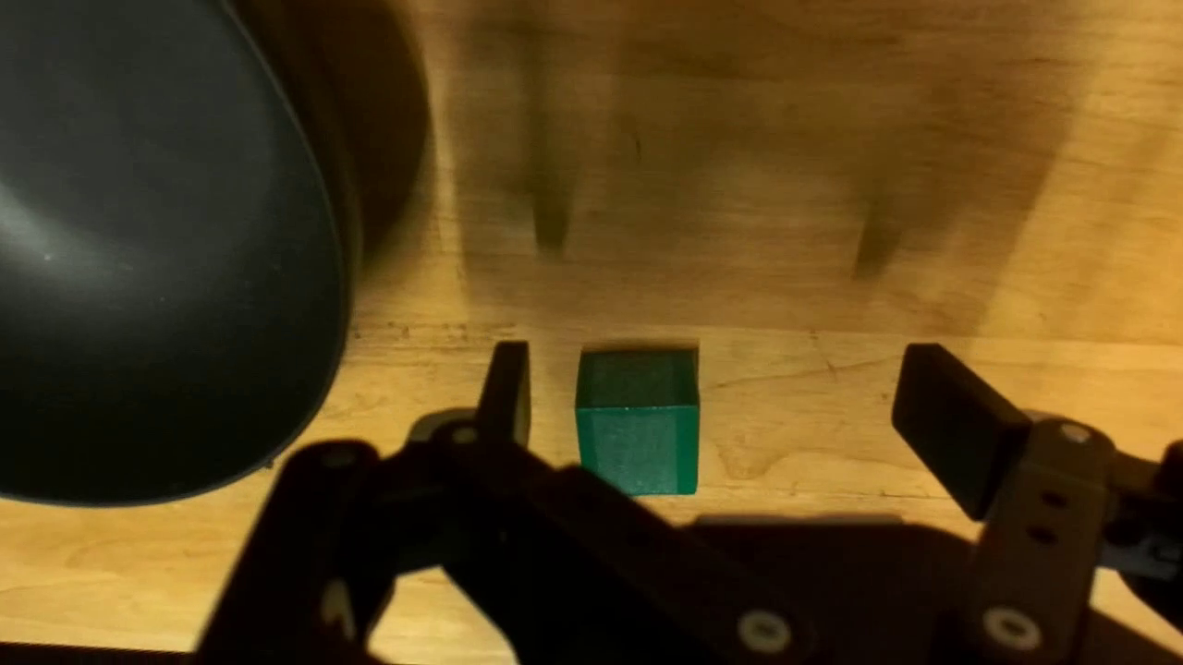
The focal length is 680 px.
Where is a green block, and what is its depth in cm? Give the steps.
Pixel: (639, 384)
Opposite edges: (577, 422), (699, 422)
Apparent span = 699 - 577 = 122 px
True span ≈ 3.6 cm
Depth = focal length · true span / apparent span = 680 · 3.6 / 122 = 20.1 cm
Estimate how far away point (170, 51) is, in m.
0.169
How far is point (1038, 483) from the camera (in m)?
0.095
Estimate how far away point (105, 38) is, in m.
0.168
